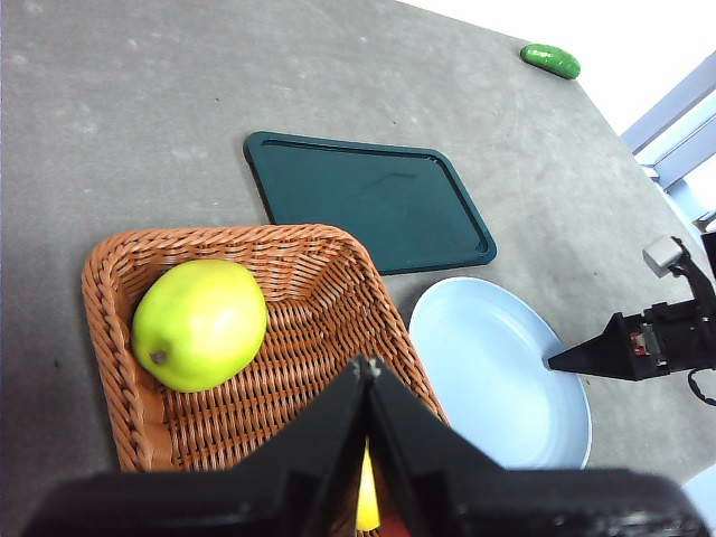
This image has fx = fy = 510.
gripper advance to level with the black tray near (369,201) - 15.8 in
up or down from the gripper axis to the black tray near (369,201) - down
